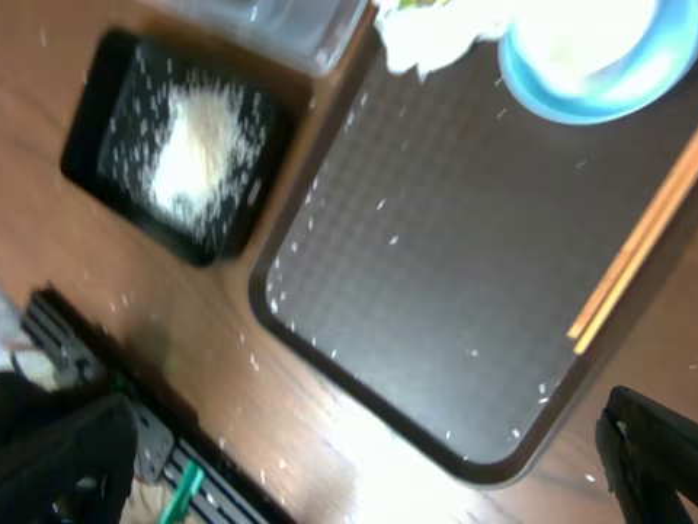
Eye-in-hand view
Operator: End effector frame, image vertical: up or down toward the light blue bowl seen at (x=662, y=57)?
Robot: Up.
Operator: Give me the side offset to the light blue bowl, measured from the fingertips.
Robot: Right by 0.193 m.
Operator: Where is the black tray seen at (x=516, y=191) left-right relative to the gripper fingers, and how far?
Robot: Right by 0.122 m.
